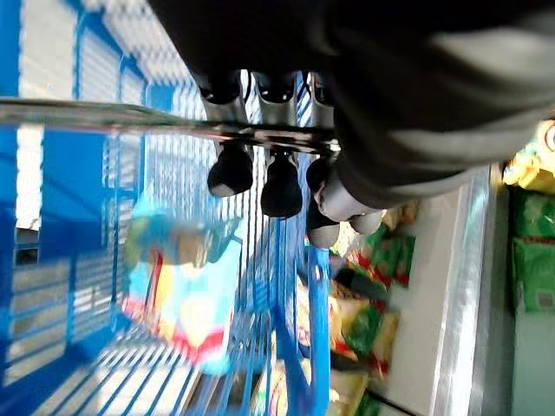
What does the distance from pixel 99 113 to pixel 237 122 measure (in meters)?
0.053

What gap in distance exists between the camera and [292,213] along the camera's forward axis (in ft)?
0.438

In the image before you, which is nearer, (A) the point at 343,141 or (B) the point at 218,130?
(A) the point at 343,141

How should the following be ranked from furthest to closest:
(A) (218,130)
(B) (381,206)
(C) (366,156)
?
(A) (218,130) > (B) (381,206) > (C) (366,156)

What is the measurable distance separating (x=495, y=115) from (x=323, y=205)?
0.227ft

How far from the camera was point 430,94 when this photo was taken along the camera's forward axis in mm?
50

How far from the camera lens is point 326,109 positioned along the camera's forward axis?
0.361 feet

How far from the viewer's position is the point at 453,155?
59 millimetres

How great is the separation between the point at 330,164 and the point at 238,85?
5.0 cm

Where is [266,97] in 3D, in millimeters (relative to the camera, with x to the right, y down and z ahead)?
(-7, -50, 107)

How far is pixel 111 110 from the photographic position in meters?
0.106

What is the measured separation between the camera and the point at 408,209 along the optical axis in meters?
0.804

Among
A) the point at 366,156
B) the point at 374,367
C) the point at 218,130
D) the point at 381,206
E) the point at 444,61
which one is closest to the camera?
the point at 444,61

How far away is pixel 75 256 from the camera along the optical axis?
0.965 feet

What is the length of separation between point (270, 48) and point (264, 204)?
75 millimetres

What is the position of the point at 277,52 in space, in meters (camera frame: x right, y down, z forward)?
(-0.002, -0.041, 0.065)

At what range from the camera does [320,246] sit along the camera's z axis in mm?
138

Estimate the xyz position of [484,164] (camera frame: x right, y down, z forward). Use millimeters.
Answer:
(45, -14, 62)

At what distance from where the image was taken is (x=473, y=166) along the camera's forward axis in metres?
0.063

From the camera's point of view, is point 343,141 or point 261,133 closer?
point 343,141

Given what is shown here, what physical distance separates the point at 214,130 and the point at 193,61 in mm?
40

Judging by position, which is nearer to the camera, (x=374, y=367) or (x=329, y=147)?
(x=329, y=147)

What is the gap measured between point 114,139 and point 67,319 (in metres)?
0.209
